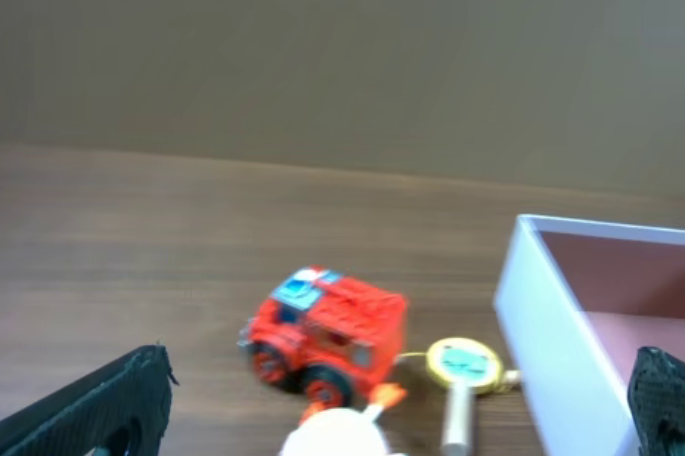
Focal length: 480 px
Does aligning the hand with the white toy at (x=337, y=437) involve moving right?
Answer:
No
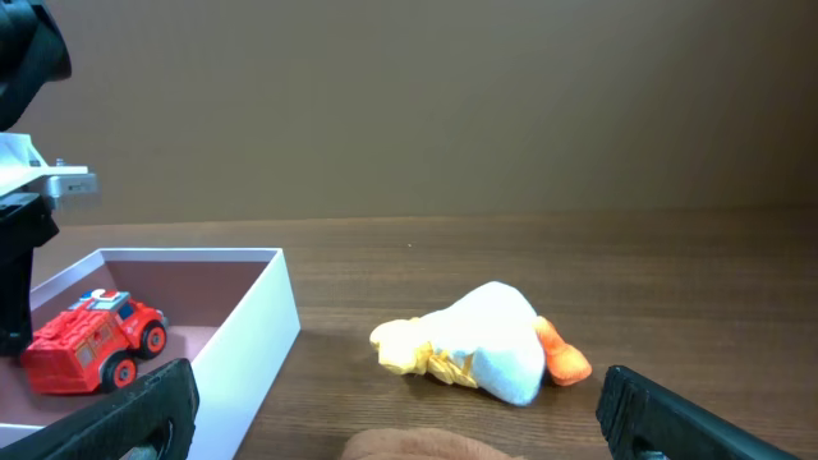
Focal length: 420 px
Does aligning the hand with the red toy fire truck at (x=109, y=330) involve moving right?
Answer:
No
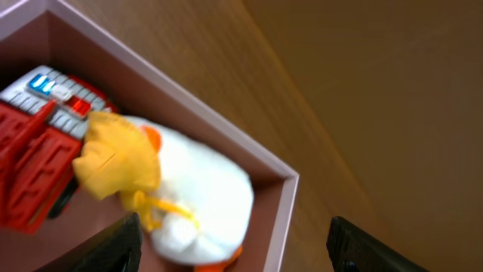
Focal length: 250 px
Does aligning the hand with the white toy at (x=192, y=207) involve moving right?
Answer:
No
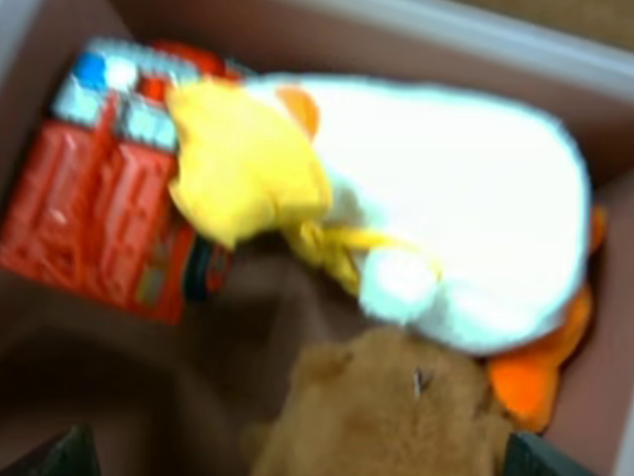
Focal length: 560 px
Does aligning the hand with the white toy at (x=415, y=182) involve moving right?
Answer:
Yes
